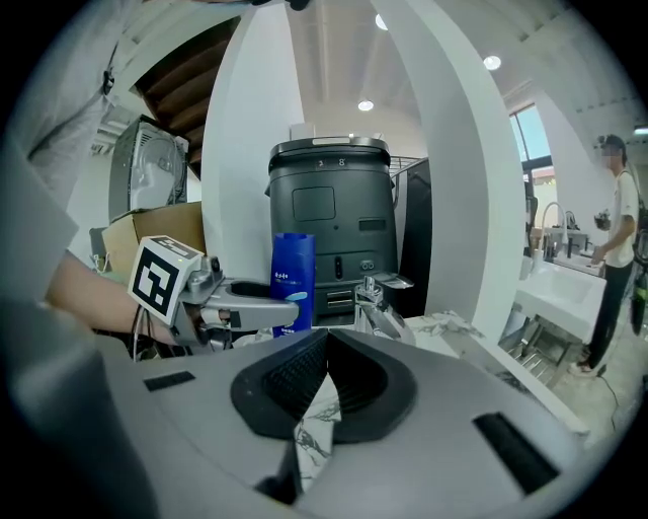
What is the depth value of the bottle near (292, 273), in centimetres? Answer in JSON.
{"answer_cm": 16.8}
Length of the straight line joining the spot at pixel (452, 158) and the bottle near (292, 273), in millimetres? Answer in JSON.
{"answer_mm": 528}
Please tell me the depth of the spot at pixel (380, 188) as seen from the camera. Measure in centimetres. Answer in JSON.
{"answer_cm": 56.5}
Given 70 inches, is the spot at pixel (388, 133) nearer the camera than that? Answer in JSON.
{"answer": false}
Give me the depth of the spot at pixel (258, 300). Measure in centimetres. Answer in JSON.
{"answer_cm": 15.4}
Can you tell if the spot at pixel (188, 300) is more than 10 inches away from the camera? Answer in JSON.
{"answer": false}
